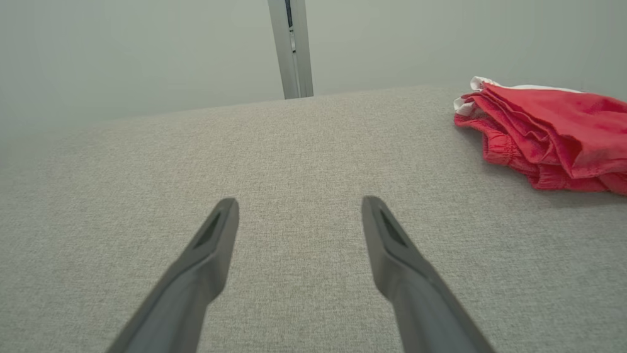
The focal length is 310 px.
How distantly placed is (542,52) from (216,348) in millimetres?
890

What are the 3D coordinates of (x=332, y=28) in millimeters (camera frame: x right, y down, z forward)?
(42, -330, 701)

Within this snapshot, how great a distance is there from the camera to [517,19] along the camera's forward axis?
0.693 metres

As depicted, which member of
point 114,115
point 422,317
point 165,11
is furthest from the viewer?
point 114,115

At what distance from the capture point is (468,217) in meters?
0.246

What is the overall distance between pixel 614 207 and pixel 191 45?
2.528 ft

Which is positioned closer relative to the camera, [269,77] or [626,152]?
[626,152]

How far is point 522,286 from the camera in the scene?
0.203 meters

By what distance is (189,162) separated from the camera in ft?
1.108

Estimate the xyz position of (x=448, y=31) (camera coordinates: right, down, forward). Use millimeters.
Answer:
(296, -320, 707)

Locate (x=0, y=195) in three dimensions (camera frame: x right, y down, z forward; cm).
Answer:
(-37.3, 2.3, 33.1)

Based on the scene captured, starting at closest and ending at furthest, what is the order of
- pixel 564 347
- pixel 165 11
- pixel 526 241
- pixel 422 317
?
pixel 422 317 < pixel 564 347 < pixel 526 241 < pixel 165 11

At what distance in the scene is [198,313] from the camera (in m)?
0.074

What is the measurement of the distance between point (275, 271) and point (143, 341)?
16.5 centimetres

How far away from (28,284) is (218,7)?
2.090 ft

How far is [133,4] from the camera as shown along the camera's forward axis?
65.4cm

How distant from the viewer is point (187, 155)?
35.0 cm

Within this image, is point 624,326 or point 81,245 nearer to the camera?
point 624,326

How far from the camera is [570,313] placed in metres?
0.188

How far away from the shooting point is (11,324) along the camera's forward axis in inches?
8.03

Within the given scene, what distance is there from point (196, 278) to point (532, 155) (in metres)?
0.268

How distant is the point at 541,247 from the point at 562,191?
2.70 inches

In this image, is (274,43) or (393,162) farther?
(274,43)
